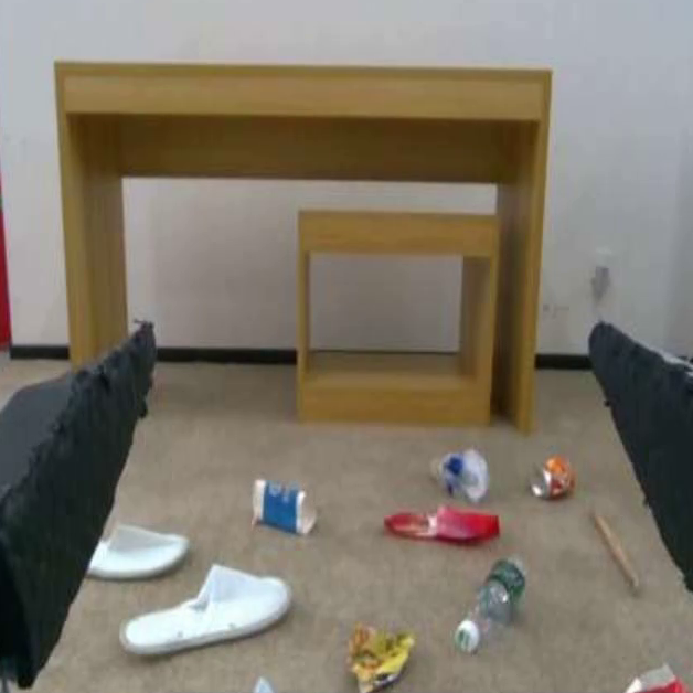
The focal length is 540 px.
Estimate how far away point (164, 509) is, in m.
1.156
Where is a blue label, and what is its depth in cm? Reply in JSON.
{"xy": [281, 500], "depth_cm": 108.8}
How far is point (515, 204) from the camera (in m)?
1.626
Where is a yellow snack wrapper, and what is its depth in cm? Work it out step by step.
Position in the image: (376, 652)
Endpoints: (349, 658), (403, 667)
Apparent span = sqrt((403 - 349)**2 + (667 - 658)**2) = 55 px
Physical span ~ 7.8 cm
Distance = focal length * physical span / apparent span = 540 * 7.8 / 55 = 76.6 cm
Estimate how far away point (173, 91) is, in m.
1.462
